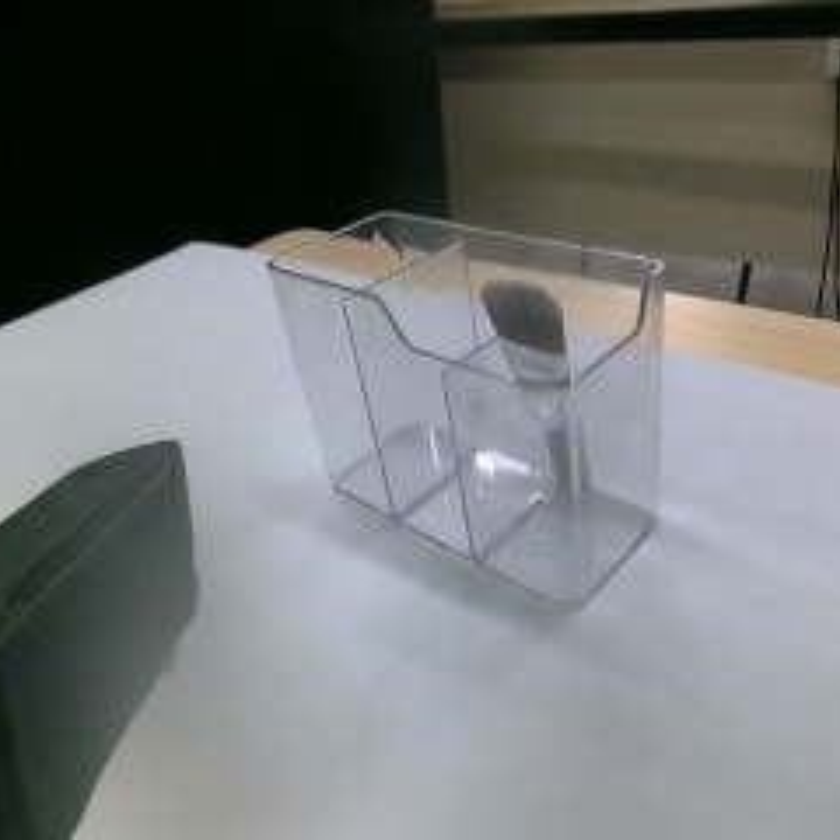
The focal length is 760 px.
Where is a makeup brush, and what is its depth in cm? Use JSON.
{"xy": [523, 306], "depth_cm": 17.2}
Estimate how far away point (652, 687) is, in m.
0.220
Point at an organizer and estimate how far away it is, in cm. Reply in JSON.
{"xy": [491, 456], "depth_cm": 23.1}
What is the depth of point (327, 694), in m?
0.231
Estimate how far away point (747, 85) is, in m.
1.318
